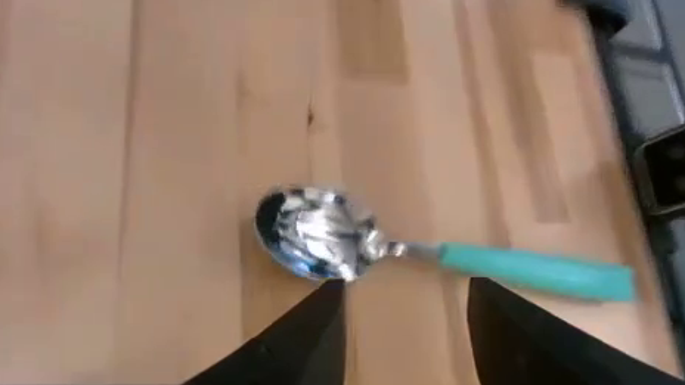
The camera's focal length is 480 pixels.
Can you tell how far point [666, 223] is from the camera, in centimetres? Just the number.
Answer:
27.0
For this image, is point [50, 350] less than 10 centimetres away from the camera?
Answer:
nope
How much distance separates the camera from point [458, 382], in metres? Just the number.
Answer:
0.213
